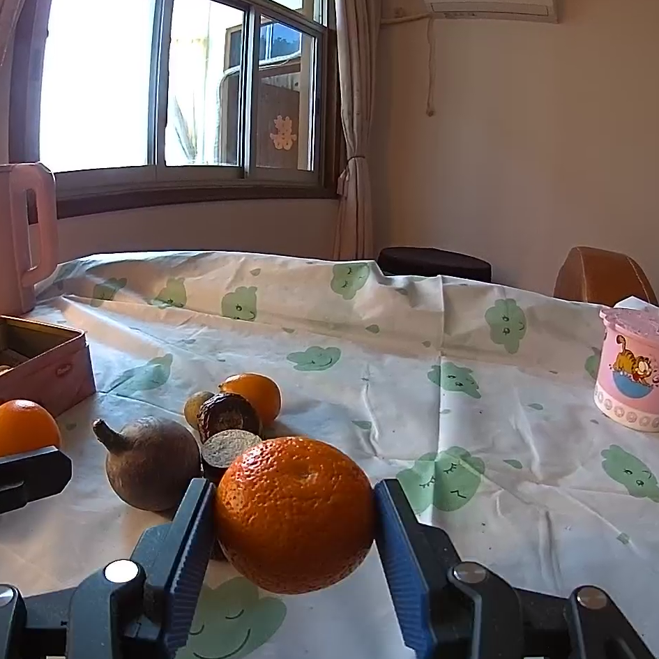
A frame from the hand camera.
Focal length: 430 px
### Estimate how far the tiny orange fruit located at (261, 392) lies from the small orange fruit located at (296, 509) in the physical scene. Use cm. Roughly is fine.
17 cm

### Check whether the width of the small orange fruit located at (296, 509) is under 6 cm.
yes

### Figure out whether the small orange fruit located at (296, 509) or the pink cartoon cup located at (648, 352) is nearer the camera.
the small orange fruit

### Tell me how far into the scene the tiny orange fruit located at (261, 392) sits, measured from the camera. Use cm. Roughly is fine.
27 cm

